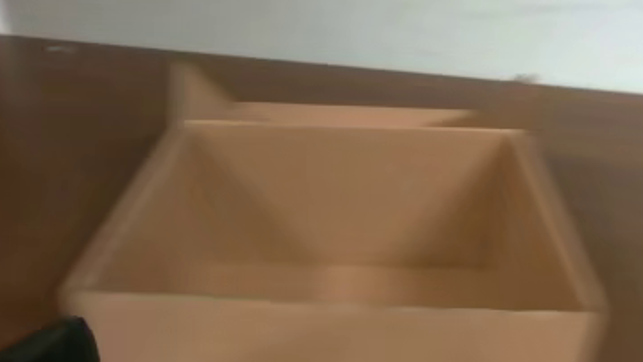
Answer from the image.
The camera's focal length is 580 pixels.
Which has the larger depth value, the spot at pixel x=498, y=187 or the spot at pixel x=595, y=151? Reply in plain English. The spot at pixel x=595, y=151 sits farther back.
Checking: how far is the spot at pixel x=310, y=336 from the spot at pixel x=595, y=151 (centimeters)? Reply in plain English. Somewhere around 36.0 centimetres.
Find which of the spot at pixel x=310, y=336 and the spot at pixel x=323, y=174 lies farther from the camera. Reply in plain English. My answer is the spot at pixel x=323, y=174.
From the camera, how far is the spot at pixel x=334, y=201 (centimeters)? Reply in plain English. Approximately 35.2 centimetres.
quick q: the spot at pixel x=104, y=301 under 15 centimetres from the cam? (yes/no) no
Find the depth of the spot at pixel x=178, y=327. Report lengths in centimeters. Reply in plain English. The depth is 23.1 centimetres.
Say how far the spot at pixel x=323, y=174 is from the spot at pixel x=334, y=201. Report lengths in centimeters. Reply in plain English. Straight line: 2.0 centimetres.
